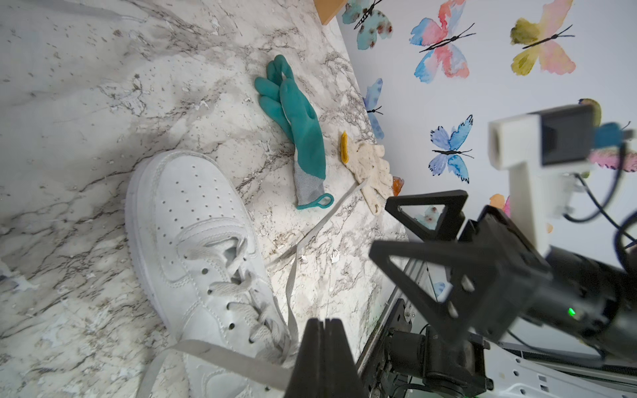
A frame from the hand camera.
How much more depth does the teal-green glove located at (296, 113) have than the point at (138, 289), in centimetres? Digits only.

11.8

How much farther from the viewer is the beige knit glove located at (372, 172) than the point at (87, 218), in centimetres? Digits only.

33.2

Which is closer: the point at (233, 117), the point at (70, 315)?

point at (70, 315)

What depth does the camera see the point at (182, 22) at, in centimetres? Digits only.

24.6

I want the one farther from the camera, the point at (114, 45) or the point at (367, 167).

point at (367, 167)

Please compute the straight-line distance between the point at (87, 218) and the point at (367, 167). Measure in centimetres. Digits only.

42.6

How far is the point at (114, 45) located from the teal-green glove located at (296, 113), in centimetres? Digits only.

18.1

